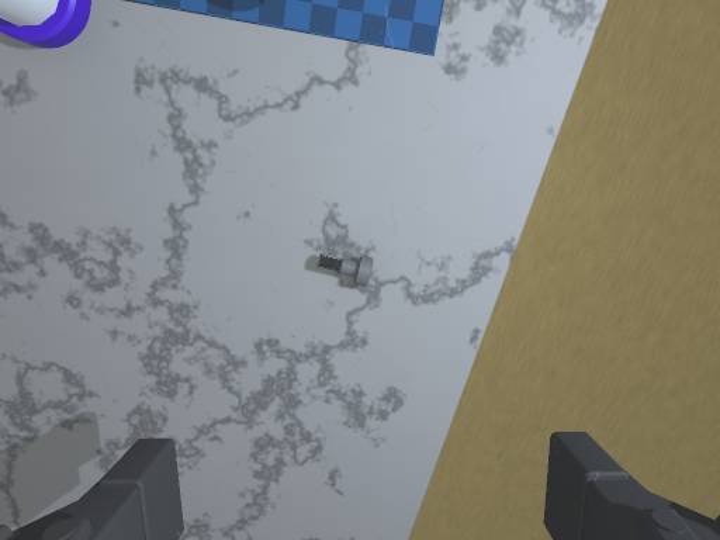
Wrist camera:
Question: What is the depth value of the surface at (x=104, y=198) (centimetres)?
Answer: Roughly 39.0 cm

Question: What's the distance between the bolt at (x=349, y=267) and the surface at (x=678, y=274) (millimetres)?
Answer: Roughly 1529 mm

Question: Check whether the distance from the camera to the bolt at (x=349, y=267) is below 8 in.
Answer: No

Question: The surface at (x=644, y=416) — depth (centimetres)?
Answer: Roughly 153.5 cm

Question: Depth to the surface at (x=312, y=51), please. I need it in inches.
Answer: Roughly 14.3 in

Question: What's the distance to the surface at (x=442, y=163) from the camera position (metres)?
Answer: Roughly 0.389 m

